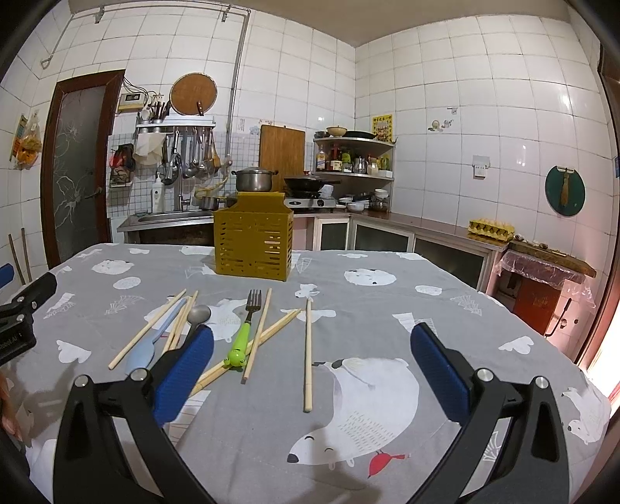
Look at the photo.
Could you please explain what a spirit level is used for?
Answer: A spirit level is used to check whether a surface is perfectly horizontal or vertical.
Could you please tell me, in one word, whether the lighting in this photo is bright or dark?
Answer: Bright
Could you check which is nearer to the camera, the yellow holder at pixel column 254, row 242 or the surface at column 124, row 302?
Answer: The surface at column 124, row 302 is closer to the camera.
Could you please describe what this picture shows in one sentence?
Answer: The picture shows a white-tiled kitchen with a table covered by a gray animal-print cloth, holding a yellow basket, chopsticks, spoons and a green-handled fork, with black and blue gripper jaws in front.
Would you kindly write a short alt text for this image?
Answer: Chopsticks and other utensils lie scattered on a patterned tablecloth in a tiled kitchen, with gripper jaws in the foreground.
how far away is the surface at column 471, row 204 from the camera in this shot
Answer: It's about 1480 mm away.
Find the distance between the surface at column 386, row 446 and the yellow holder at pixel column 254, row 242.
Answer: Roughly 397 mm in a straight line.
